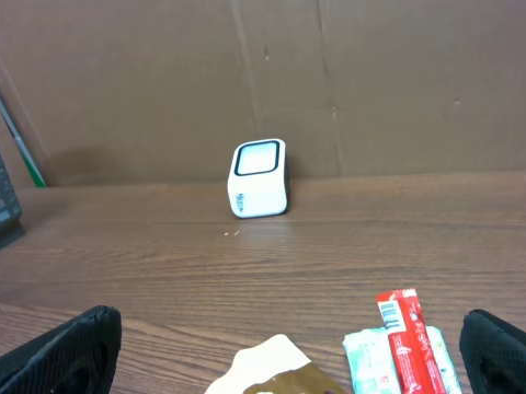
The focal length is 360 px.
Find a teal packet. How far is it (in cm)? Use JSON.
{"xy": [367, 348], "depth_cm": 26.4}
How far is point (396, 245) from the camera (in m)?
0.424
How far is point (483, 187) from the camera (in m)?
0.511
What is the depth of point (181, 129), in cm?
72.2
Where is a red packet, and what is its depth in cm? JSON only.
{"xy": [399, 304], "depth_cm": 28.3}
